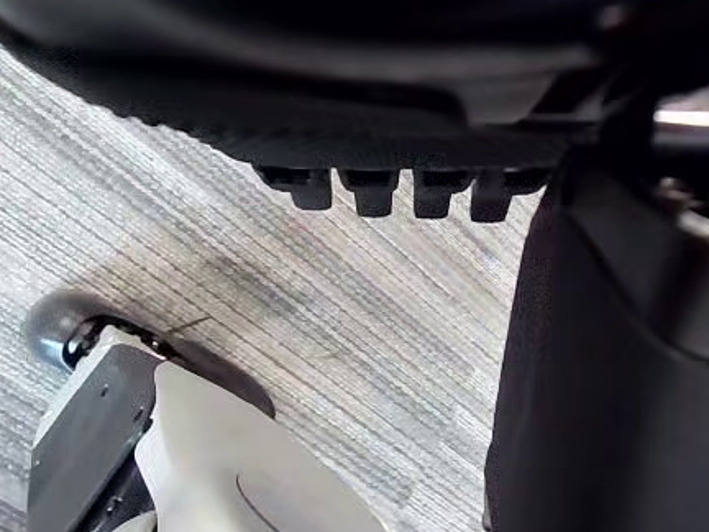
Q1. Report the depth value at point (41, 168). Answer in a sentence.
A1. The camera sees point (41, 168) at a depth of 17.1 in.

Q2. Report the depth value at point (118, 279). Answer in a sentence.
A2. The camera sees point (118, 279) at a depth of 17.3 in.

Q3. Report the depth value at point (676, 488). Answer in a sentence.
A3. The camera sees point (676, 488) at a depth of 1.5 in.

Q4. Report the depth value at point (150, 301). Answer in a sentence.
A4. The camera sees point (150, 301) at a depth of 17.4 in.

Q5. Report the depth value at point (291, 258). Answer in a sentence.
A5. The camera sees point (291, 258) at a depth of 18.7 in.

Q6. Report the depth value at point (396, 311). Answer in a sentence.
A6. The camera sees point (396, 311) at a depth of 19.8 in.

